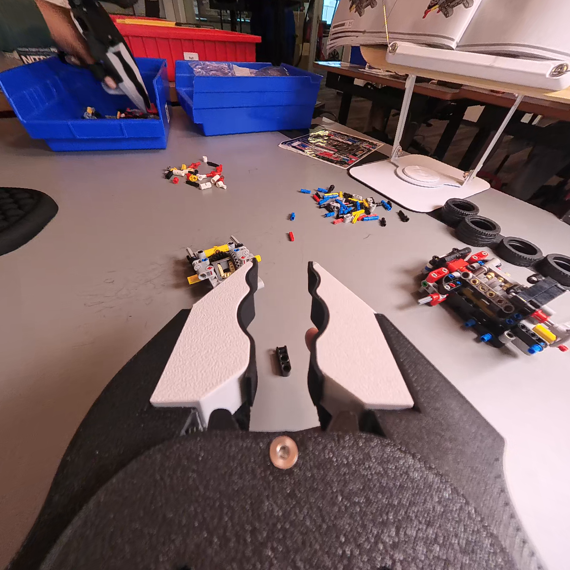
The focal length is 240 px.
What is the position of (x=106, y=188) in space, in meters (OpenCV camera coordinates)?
(-0.260, -0.140, 0.349)

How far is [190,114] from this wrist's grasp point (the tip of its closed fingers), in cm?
54.5

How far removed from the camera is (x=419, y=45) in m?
0.318

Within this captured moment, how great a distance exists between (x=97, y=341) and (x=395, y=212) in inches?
15.22

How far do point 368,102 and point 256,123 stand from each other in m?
4.448

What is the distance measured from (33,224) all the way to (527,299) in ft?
1.579

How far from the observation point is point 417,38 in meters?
0.312

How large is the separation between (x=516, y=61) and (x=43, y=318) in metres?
0.533

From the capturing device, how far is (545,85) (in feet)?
0.851

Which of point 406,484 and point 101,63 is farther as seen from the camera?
point 101,63

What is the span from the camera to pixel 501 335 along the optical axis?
0.667ft

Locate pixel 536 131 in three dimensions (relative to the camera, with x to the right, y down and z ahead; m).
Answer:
(1.227, -0.750, 1.169)

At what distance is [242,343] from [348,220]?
0.287 meters

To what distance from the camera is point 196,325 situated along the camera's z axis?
8.7cm

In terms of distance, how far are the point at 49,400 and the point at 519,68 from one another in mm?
526

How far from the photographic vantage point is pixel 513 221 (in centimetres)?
35.9

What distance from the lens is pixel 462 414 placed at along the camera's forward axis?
0.060 metres

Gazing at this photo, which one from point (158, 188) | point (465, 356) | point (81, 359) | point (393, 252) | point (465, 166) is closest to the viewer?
point (81, 359)

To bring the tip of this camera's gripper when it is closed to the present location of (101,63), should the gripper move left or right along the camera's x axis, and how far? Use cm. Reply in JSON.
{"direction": "left", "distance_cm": 32.8}

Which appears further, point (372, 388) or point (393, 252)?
point (393, 252)

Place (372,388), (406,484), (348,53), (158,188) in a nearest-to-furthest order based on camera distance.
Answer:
(406,484), (372,388), (158,188), (348,53)

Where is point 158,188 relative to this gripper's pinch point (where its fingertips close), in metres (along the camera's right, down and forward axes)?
(-0.190, -0.130, 0.206)

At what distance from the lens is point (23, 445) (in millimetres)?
143

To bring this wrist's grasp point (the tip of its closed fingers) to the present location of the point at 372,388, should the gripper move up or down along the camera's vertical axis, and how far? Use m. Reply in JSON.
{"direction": "down", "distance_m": 0.043}

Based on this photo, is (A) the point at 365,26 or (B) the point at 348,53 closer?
(A) the point at 365,26

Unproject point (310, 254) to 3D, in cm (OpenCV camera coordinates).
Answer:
(3.0, -3.6, 28.0)

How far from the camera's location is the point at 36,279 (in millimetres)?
229
